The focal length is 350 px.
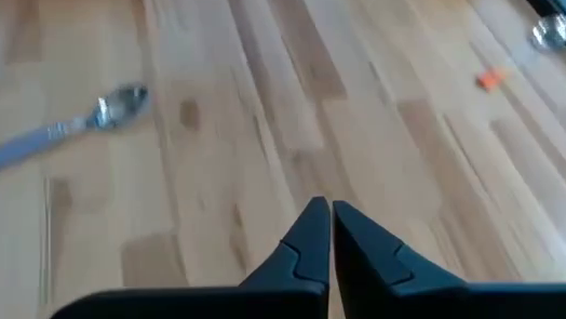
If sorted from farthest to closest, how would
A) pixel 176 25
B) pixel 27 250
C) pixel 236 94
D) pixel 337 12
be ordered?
1. pixel 337 12
2. pixel 176 25
3. pixel 236 94
4. pixel 27 250

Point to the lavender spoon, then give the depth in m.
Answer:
(44,136), 0.294 m

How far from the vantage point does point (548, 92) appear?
0.380 metres

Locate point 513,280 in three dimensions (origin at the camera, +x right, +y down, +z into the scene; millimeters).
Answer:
(189, 99, 275)

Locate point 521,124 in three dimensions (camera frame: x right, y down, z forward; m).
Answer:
(0.253, -0.037, 0.353)

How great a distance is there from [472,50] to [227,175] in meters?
0.325

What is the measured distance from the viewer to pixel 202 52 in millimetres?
356

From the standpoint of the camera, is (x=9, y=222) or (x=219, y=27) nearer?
(x=9, y=222)

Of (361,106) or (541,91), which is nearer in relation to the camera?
(361,106)

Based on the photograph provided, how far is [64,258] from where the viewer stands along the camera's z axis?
0.254 m

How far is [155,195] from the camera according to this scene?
0.924ft

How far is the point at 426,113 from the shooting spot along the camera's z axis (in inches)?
13.68

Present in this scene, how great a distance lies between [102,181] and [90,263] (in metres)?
0.063

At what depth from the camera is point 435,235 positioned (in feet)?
0.942

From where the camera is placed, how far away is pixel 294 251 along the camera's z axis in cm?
7.0

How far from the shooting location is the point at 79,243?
260 millimetres

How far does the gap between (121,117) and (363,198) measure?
22.0cm

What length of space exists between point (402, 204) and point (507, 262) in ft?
0.321
